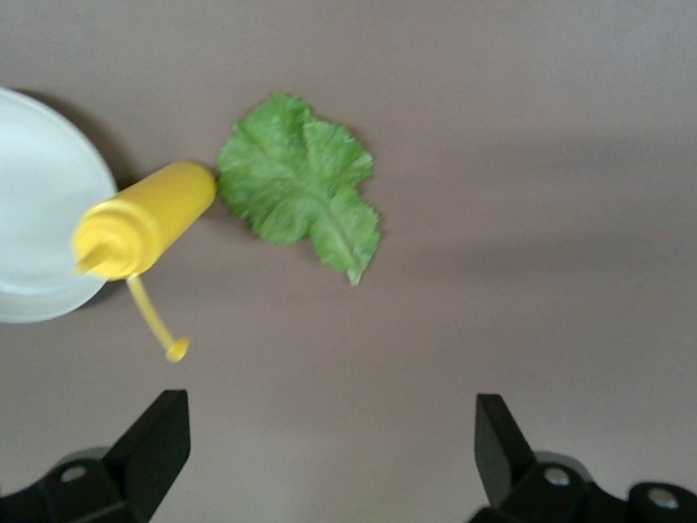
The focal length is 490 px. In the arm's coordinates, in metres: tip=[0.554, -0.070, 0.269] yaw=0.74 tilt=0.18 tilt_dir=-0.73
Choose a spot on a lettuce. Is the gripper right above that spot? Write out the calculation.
Lettuce: at (300, 184)
Spot straight below the gripper: (346, 206)
Offset right in the image ≈ -0.038 m
Offset up in the image ≈ 0.020 m
Image right, in the arm's axes = (cos(yaw), sin(yaw)) = (cos(0.74), sin(0.74)) = (0.738, 0.674)
Image up, in the arm's axes = (-sin(yaw), cos(yaw)) = (-0.674, 0.738)
Move = offset right × image right + offset up × image up = -0.038 × (0.738, 0.674) + 0.020 × (-0.674, 0.738) = (-0.042, -0.011) m
New position = tip + move = (0.554, -0.070) + (-0.042, -0.011) = (0.512, -0.081) m
Length of the move = √((-0.042)² + (-0.011)²) = 0.043 m
Lined up (within 0.02 m)? 0.043 ≥ 0.02, so no
